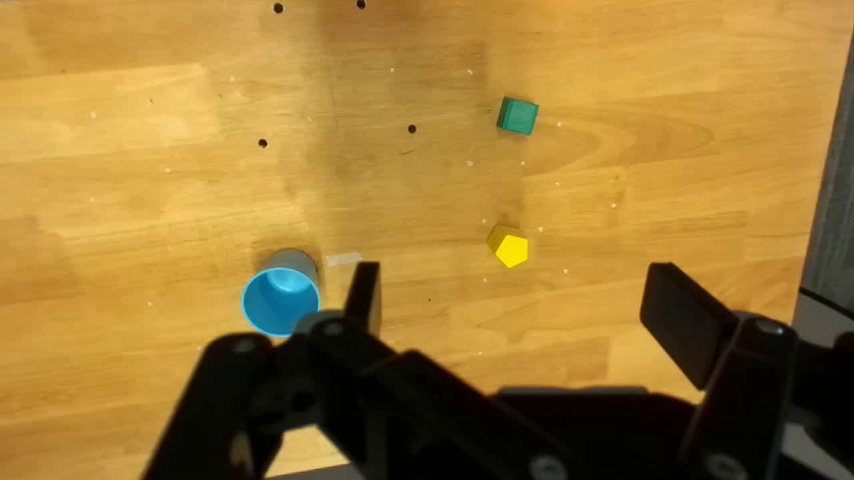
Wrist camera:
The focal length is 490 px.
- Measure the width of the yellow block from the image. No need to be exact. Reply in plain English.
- Probably around 0.04 meters.
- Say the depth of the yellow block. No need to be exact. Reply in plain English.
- Depth: 0.56 meters.
